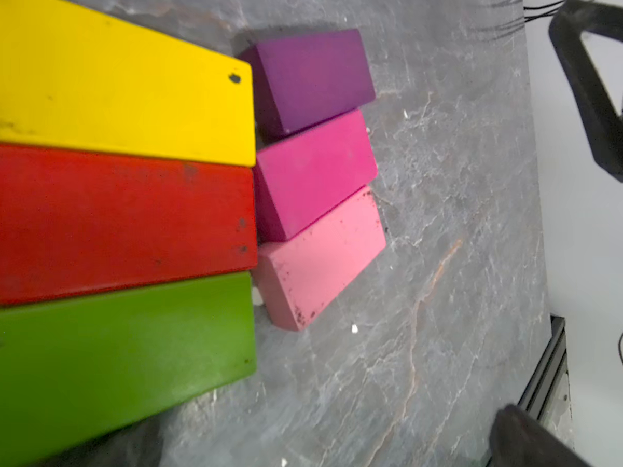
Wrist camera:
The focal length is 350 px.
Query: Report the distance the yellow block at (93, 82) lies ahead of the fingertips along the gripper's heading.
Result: ~2.1 cm
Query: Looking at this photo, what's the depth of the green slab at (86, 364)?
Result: ~7.5 cm
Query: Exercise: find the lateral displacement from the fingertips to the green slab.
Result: 5.1 cm to the left
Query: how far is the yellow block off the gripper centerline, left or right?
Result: 5.2 cm to the left
